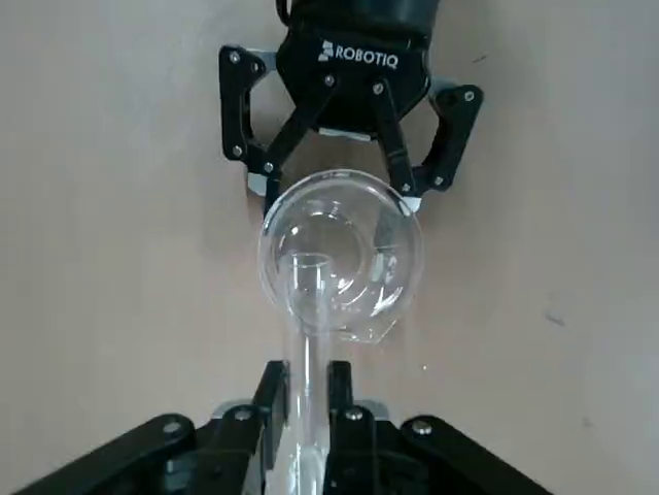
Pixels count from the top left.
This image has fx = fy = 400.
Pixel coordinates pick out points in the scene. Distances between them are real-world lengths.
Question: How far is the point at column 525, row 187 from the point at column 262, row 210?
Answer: I'd say 19.7 cm.

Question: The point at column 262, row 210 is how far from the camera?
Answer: The camera is 27.4 cm from the point at column 262, row 210.

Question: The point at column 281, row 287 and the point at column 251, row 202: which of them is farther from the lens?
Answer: That's the point at column 251, row 202.

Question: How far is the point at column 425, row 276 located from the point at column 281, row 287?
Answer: Estimated: 11.4 cm.

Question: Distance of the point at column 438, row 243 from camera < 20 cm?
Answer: Nope

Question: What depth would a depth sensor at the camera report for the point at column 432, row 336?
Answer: Looks like 29.0 cm.

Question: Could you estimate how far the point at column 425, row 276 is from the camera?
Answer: Somewhere near 28.9 cm.

